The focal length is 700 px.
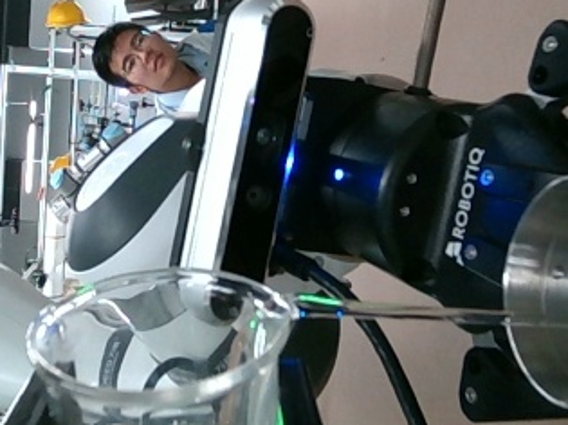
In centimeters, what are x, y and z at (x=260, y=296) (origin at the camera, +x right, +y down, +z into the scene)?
(-0.5, 1.8, 15.8)

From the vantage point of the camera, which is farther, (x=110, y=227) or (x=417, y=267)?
(x=110, y=227)

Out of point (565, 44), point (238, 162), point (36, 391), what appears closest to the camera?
point (36, 391)

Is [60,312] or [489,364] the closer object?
[60,312]

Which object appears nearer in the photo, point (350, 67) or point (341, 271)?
point (341, 271)

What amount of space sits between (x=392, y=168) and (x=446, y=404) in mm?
364

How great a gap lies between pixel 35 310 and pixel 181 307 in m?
0.42

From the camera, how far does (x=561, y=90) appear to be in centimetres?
24.0

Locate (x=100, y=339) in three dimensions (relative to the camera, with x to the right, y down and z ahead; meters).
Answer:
(-0.042, 0.029, 0.160)

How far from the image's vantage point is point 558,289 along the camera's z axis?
0.18 meters

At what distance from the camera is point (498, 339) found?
253 millimetres

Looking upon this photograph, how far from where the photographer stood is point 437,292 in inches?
11.06

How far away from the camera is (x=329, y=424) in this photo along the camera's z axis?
951 millimetres

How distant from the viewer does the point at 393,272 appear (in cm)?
29.0

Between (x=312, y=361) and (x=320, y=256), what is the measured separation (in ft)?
0.26

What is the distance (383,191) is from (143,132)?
17.6 cm

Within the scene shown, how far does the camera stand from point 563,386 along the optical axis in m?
0.17

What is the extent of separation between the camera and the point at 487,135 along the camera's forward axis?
0.857 feet

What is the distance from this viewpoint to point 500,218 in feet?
0.83

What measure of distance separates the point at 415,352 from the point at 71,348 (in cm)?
53.4

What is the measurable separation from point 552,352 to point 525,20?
34.8cm

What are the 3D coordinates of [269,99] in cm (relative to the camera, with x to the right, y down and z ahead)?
(-0.6, -4.3, 26.4)

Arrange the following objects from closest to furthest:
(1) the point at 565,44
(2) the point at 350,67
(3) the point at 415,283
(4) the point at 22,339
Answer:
(1) the point at 565,44
(3) the point at 415,283
(4) the point at 22,339
(2) the point at 350,67
